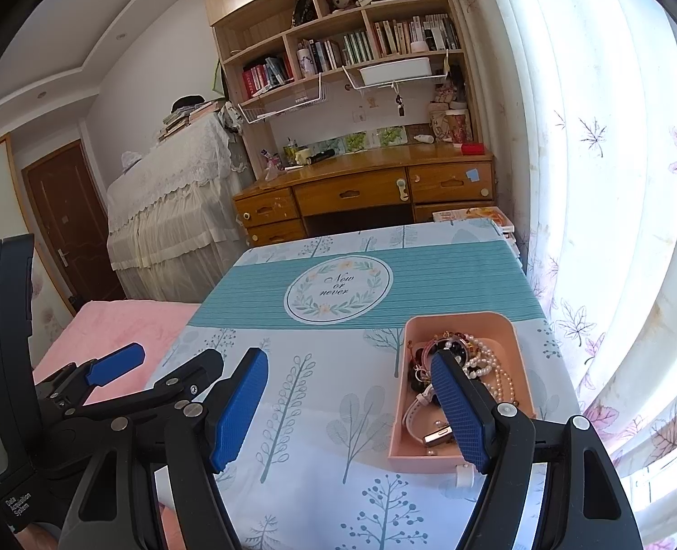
Prompt: What's the distance to the jewelry at 472,367 from the camera position?
Response: Its depth is about 10.4 inches.

Prompt: What's the distance to the white-strapped watch at 439,436 from the camera position?
Response: Its depth is about 8.3 inches.

Prompt: What's the distance to the pink tray at 520,372 from the camera position?
Response: Its depth is about 8.7 inches.

Prompt: What's the distance to the spot at 257,71 from the camera position?
Response: Its depth is about 47.7 inches.

Prompt: What's the distance to the spot at 406,193 from the camera position?
Response: Its depth is about 40.7 inches.

Prompt: What's the distance to the spot at 390,332 from the camera position?
Response: Its depth is about 14.8 inches.

